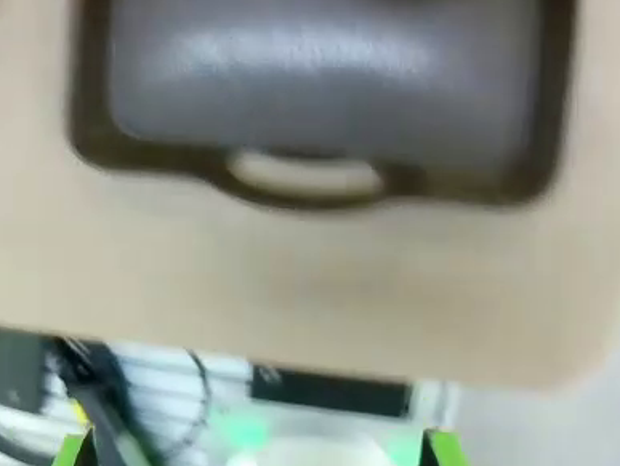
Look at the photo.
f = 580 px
Operator: Can you see whether the spot at (257, 12) or the spot at (40, 444) is farther from the camera? Tell me briefly.
Robot: The spot at (40, 444) is farther.
Operator: For this image, determine the depth of the spot at (212, 295). Tell me briefly.
Robot: 37.1 centimeters.
Operator: If you measured straight from the spot at (551, 373) to the spot at (257, 12) with a ruler, what would you get? Tell me briefly.
Robot: roughly 29.6 centimeters
Operator: Give the depth of the spot at (26, 239) relative to the camera. Tell me briefly.
Robot: 37.4 centimeters.
Operator: camera to the spot at (463, 338) distance pls
Tell me briefly.
Robot: Its depth is about 36.3 centimeters.
Operator: Estimate, in the real 3D scene, the distance from the spot at (212, 295) to the spot at (26, 239). Tell me briefly.
Robot: That's roughly 14.0 centimeters.
